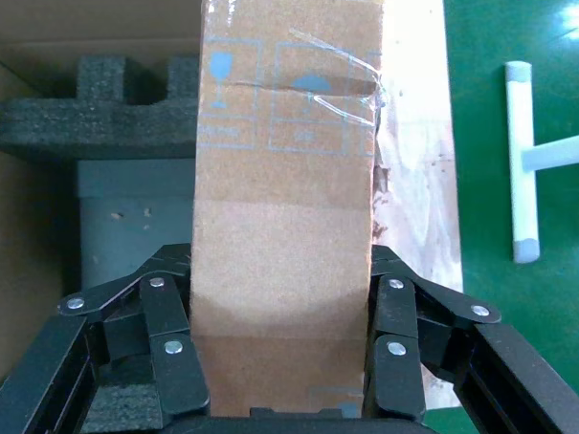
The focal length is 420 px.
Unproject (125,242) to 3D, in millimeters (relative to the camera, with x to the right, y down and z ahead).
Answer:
(-176, 27, 433)

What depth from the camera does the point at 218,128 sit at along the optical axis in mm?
111

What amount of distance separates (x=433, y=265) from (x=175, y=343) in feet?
1.490

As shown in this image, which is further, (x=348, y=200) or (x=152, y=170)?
(x=152, y=170)

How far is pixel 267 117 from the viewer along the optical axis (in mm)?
113

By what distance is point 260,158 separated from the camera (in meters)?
0.113

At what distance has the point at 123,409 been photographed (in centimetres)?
34.7

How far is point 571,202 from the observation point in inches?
20.95

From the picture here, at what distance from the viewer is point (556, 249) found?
532 millimetres

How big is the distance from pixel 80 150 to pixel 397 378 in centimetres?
36.4

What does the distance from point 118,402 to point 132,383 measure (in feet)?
0.065

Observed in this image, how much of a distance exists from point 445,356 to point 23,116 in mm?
367

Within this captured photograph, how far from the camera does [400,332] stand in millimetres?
98

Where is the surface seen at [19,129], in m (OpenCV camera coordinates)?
(-0.229, -0.075, 0.333)

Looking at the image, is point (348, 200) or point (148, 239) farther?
point (148, 239)

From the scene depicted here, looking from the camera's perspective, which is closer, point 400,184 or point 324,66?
point 324,66

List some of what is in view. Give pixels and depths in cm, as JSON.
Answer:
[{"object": "box", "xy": [283, 177], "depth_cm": 11.4}]

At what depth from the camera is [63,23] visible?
305mm
